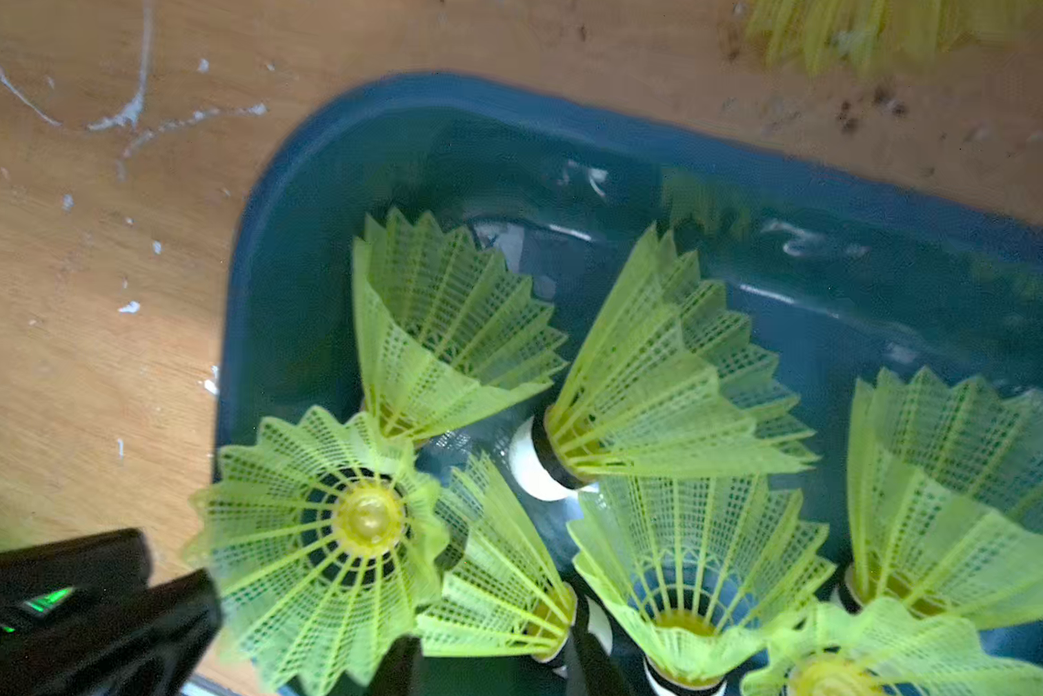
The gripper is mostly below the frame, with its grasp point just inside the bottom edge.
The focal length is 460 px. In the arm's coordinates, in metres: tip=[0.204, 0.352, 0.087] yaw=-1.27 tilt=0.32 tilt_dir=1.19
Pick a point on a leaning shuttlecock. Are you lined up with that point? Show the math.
Leaning shuttlecock: at (492, 561)
Spot straight below the gripper: (523, 523)
Offset right in the picture ≈ -0.008 m
Offset up in the picture ≈ -0.009 m
Picture right, in the arm's axes = (cos(yaw), sin(yaw)) = (cos(-1.27), sin(-1.27)) = (0.296, -0.955)
Picture up, in the arm's axes = (-sin(yaw), cos(yaw)) = (0.955, 0.296)
Move = offset right × picture right + offset up × picture up = -0.008 × (0.296, -0.955) + (-0.009) × (0.955, 0.296) = (-0.011, 0.005) m
Goal = tip + move = (0.204, 0.352) + (-0.011, 0.005) = (0.193, 0.357) m
Length of the move = √((-0.011)² + 0.005²) = 0.012 m
Lined up (within 0.02 m)? 0.012 < 0.02, so yes
